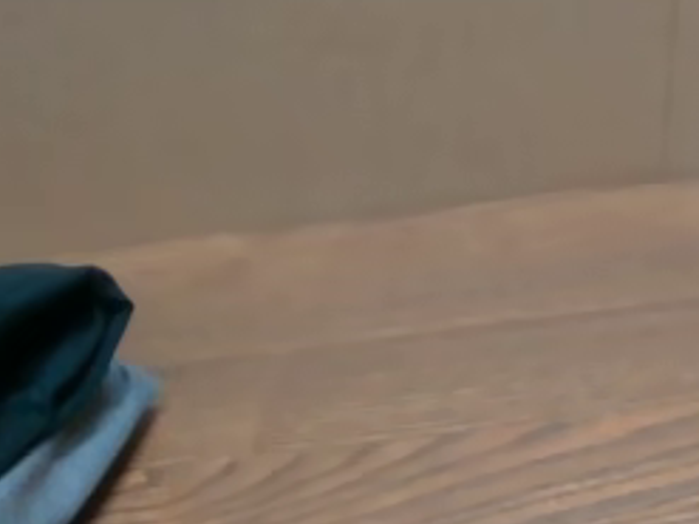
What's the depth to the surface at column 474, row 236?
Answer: About 57.8 cm from the camera.
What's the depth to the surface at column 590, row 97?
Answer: About 60.1 cm from the camera.
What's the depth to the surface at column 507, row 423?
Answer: About 40.1 cm from the camera.
